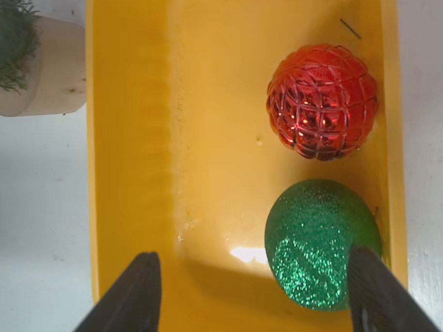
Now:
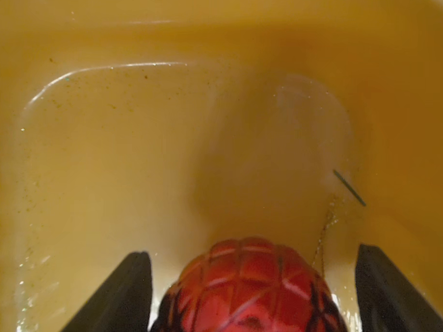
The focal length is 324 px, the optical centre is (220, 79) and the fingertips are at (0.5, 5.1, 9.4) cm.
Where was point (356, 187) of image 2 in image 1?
[354, 27]
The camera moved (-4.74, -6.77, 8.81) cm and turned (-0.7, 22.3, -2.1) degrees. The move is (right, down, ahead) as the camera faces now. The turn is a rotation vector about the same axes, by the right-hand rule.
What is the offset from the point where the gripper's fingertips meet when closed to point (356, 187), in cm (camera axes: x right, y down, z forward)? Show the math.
Same point in image 1: (354, 27)
Lens distortion: small, but non-square pixels can throw off triangulation
Depth: about 12.1 cm
Right of the camera: about 5.1 cm
Down from the camera: about 3.7 cm
From the fingertips = (right, down, depth) - fingertips = (5.1, 3.7, 12.1) - (0.5, 5.1, 9.4) = (4.6, -1.4, 2.7) cm
Between the fingers? no
